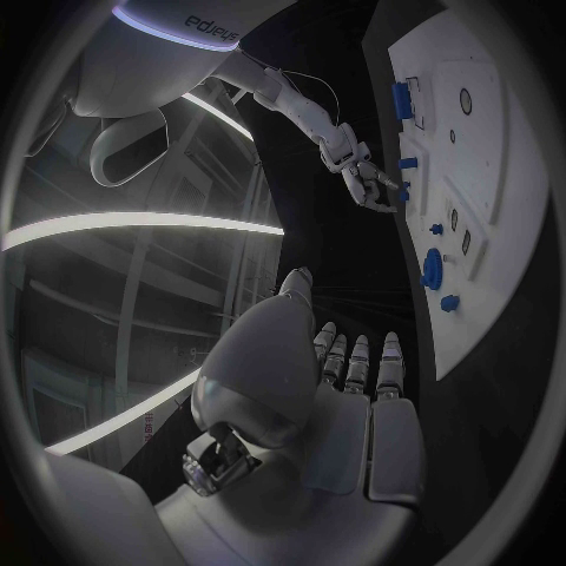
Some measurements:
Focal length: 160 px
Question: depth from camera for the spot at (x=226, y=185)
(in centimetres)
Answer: About 274.2 cm

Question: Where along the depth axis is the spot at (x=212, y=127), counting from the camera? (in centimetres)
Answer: About 236.3 cm

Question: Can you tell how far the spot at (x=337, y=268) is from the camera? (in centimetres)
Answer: About 143.0 cm

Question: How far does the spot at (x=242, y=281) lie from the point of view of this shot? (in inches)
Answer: About 105.3 in

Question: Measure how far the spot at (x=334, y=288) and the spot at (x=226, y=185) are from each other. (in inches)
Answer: About 101.9 in

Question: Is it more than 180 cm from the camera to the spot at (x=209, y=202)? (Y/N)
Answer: Y

